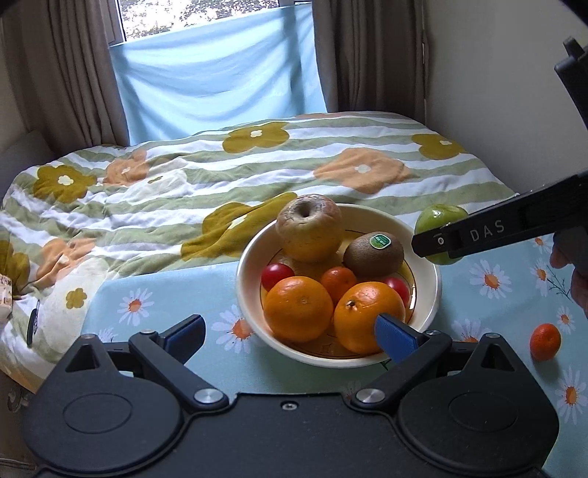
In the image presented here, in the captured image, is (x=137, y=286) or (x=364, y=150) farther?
(x=364, y=150)

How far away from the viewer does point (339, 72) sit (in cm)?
116.4

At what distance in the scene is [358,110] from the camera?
1275 millimetres

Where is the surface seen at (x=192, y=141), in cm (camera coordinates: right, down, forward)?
(-40.6, -47.8, 103.0)

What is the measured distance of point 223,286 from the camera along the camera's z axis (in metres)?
0.299

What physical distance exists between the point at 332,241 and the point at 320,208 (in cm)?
3.4

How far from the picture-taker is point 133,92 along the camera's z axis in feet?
3.732

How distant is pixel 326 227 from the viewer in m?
0.258

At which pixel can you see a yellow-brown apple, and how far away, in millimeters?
(309, 227), 257 millimeters

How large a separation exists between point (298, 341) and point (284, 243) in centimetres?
10.1

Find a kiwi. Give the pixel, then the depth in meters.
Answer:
[373,254], 0.257 meters

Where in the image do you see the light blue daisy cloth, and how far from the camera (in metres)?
(146, 298), 0.297 metres

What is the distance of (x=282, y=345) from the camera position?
0.679ft

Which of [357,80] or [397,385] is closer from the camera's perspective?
[397,385]

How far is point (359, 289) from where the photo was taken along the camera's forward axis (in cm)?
21.1

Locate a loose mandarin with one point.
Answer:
[544,341]

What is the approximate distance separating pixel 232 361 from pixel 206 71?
1.458m

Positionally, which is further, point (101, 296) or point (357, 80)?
point (357, 80)

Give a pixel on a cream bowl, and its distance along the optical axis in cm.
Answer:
(428, 272), 24.8 cm

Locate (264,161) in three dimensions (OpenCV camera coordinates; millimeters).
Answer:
(-81, -306, 864)

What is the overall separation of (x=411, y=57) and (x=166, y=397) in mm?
1551

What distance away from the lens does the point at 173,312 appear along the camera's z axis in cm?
28.0
